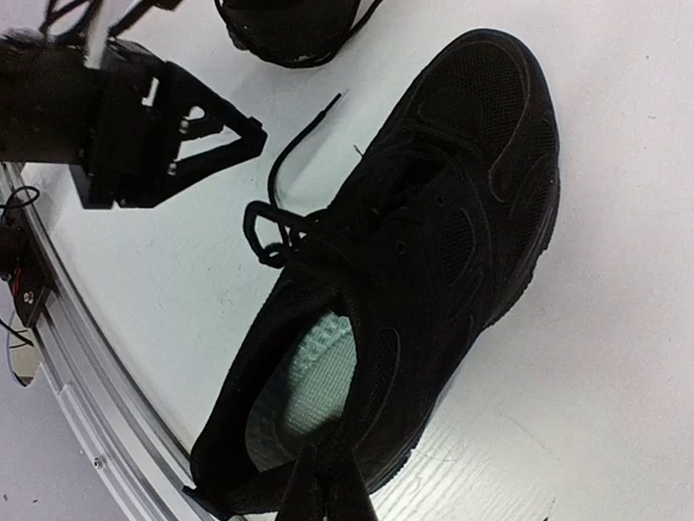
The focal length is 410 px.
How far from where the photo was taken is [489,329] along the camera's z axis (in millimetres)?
219

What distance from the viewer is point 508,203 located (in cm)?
17.2

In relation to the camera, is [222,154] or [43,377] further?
[43,377]

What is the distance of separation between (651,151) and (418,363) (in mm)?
199

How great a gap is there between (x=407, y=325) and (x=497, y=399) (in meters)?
0.104

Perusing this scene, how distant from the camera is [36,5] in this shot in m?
0.363

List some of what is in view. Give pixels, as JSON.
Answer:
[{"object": "taut lace strand", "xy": [275, 179]}]

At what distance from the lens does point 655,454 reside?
0.554 feet

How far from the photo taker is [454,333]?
16.4cm

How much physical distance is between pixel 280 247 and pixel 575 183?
19.4cm

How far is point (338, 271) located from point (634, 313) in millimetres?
172

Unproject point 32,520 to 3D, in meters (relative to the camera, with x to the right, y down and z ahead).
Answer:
(-0.355, 0.304, 0.309)

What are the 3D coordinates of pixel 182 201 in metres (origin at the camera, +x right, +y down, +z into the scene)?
(-0.136, -0.049, 0.318)

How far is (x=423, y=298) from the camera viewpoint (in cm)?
14.8

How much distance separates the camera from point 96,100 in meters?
0.147

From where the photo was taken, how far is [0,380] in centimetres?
37.0

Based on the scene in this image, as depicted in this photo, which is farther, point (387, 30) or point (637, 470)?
point (387, 30)

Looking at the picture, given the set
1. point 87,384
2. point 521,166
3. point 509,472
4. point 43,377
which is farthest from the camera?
point 43,377
